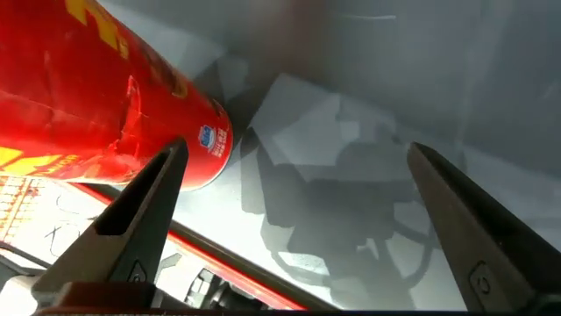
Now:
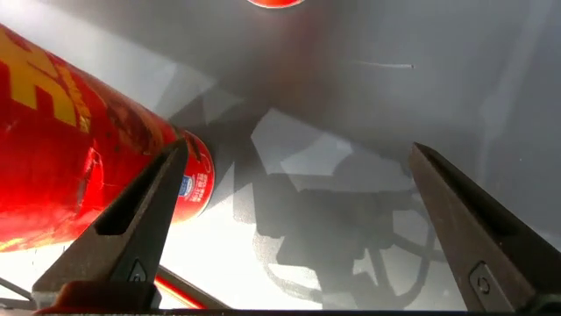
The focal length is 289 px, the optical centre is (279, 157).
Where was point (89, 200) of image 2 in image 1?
[130, 126]
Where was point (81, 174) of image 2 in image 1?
[123, 98]
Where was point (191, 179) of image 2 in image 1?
[213, 131]
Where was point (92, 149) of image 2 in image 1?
[131, 76]
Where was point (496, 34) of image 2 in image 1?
out of view
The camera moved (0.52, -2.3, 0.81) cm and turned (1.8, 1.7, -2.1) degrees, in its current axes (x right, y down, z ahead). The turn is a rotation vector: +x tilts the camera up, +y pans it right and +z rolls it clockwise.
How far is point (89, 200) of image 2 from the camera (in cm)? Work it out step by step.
In image 1: (130, 126)
Lens distortion: small
Corrected for the turn = (130, 126) rotated by (-1.8, -1.7, 2.1) degrees = (121, 129)
Shift in y = 129 - 200 = -71 px
Pixels from centre = 129 - 157 = -28 px
Depth = (focal length × move down - pixels from centre × move ahead) / shift = (289 × (-2.3) - (-28) × 0.81) / (-71) = (-664.7 - (-22.68)) / (-71) = -642.02 / (-71) = 9.0 cm
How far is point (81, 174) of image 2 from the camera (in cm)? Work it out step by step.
In image 1: (123, 98)
Lens distortion: small
Corrected for the turn = (123, 98) rotated by (-1.8, -1.7, 2.1) degrees = (115, 101)
Shift in y = 101 - 174 = -73 px
Pixels from centre = 101 - 157 = -56 px
Depth = (focal length × move down - pixels from centre × move ahead) / shift = (289 × (-2.3) - (-56) × 0.81) / (-73) = (-664.7 - (-45.36)) / (-73) = -619.34 / (-73) = 8.5 cm
